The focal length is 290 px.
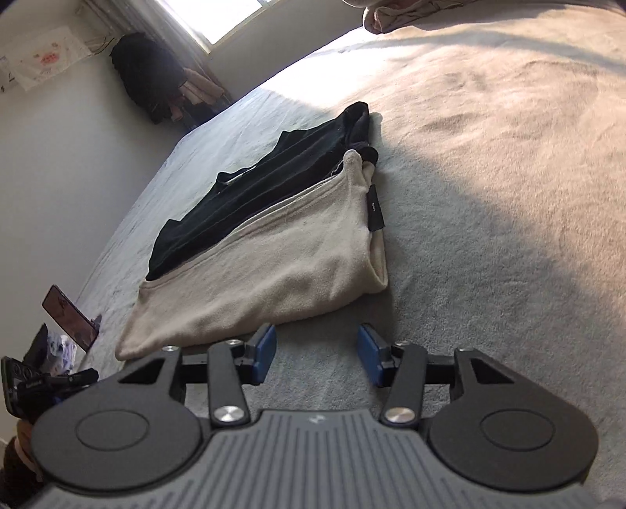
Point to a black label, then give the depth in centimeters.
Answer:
[375, 210], 20.2 centimeters

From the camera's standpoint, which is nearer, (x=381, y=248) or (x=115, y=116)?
(x=381, y=248)

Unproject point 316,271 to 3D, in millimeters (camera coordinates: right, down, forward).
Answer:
(1, 8, 197)

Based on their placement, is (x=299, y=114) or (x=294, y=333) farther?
(x=299, y=114)

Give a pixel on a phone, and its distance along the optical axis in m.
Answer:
[69,317], 0.480 m

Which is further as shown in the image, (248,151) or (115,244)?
(115,244)

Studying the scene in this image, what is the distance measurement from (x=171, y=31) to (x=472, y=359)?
300.7 centimetres

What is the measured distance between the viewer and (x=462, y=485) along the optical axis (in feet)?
0.111

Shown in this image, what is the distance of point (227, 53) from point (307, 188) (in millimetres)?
2620

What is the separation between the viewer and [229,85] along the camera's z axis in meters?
2.273

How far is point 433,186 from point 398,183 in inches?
1.32

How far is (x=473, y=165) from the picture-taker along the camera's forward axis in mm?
187

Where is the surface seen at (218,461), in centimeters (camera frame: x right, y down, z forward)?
(-1.8, 3.7, 4.2)

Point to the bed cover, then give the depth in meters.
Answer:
[489,235], 0.147 meters

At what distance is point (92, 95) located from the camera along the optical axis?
1608 millimetres

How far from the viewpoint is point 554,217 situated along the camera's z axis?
0.405 ft

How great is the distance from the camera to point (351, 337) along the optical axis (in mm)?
162

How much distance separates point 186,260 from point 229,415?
14.03 inches

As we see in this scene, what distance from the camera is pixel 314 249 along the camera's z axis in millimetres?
218

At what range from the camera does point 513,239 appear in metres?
0.137
